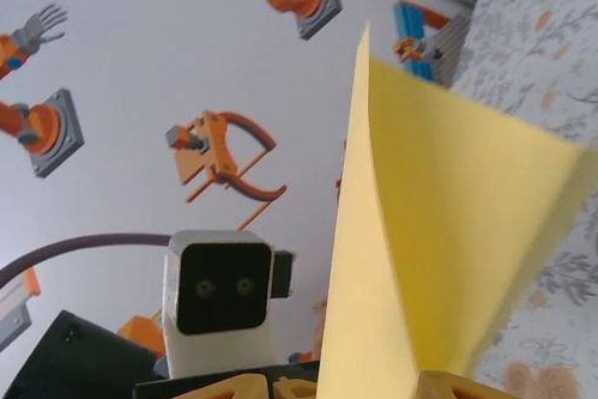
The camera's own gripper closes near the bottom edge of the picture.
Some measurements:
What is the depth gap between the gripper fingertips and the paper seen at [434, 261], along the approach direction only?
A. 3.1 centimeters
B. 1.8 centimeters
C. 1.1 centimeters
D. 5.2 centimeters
A

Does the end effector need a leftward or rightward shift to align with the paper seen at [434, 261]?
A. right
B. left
A

